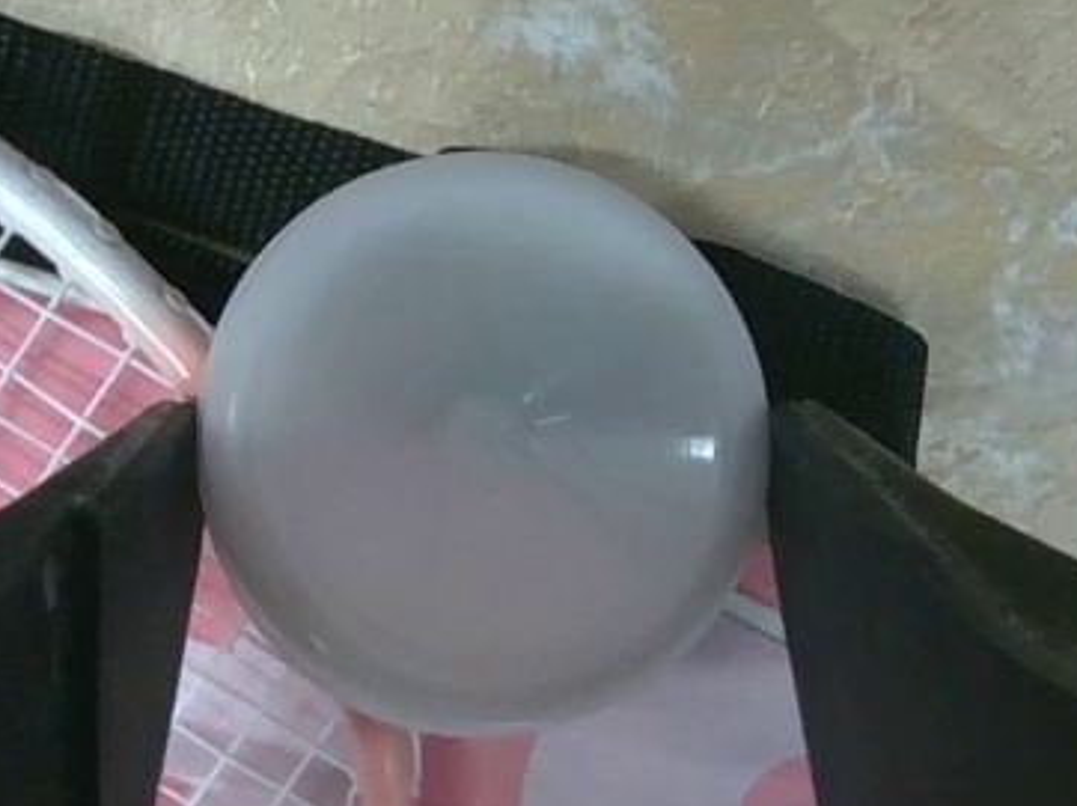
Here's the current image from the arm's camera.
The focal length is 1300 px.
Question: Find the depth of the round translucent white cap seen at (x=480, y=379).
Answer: 134 mm

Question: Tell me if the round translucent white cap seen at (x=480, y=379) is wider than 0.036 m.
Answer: yes

